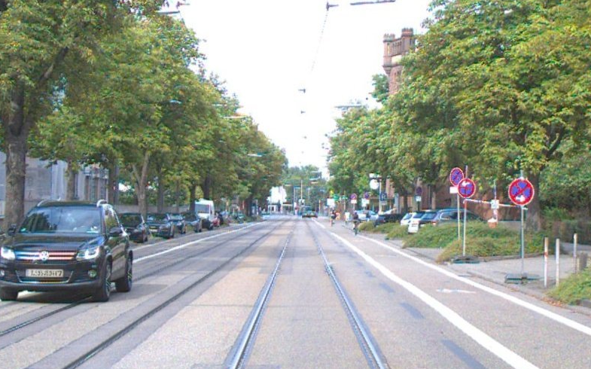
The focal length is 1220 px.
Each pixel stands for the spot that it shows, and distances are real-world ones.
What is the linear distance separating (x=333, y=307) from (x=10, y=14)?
16347 mm

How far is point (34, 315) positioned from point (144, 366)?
252 inches

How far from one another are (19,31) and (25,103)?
5.00 metres

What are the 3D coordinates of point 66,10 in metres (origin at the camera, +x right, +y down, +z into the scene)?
(-6.33, -4.57, 33.74)

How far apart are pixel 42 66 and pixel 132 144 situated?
18.6 metres

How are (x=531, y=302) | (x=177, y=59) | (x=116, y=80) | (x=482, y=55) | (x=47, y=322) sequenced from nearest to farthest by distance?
(x=47, y=322), (x=531, y=302), (x=482, y=55), (x=116, y=80), (x=177, y=59)

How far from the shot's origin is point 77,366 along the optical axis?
38.9 ft

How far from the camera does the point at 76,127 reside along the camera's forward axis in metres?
45.7

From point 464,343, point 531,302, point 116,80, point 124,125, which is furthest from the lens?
point 124,125

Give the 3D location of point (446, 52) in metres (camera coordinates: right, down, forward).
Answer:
(5.28, -4.42, 42.63)

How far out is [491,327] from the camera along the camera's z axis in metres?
16.7

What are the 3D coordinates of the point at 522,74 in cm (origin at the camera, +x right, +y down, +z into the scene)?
(758, -348, 4052)

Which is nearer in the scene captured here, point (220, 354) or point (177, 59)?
point (220, 354)

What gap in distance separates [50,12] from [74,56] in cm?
204

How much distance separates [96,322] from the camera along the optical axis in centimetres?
1653

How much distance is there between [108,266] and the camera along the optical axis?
20.6 meters

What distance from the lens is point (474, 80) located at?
4107 cm

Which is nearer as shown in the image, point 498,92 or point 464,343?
point 464,343

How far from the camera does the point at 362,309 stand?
19.3 metres

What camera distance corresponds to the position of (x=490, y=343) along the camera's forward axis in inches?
580

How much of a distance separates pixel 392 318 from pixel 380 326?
1.19 meters

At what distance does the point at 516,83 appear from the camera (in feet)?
143

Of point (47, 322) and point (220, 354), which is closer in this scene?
point (220, 354)
